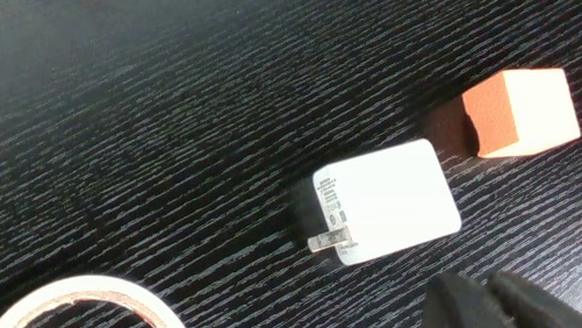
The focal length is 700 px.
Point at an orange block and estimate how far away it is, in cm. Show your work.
Location: (521, 113)
Opposite edges: (509, 70), (531, 154)
Size in the image = sqrt((531 - 509)^2 + (154 - 70)^2) = 87 px
Physical size: about 4.5 cm
Distance = focal length * physical size / size in the image = 700 * 4.5 / 87 = 36.2 cm
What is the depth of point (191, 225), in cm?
32.7
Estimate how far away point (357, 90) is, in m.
0.366
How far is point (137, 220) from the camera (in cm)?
32.3
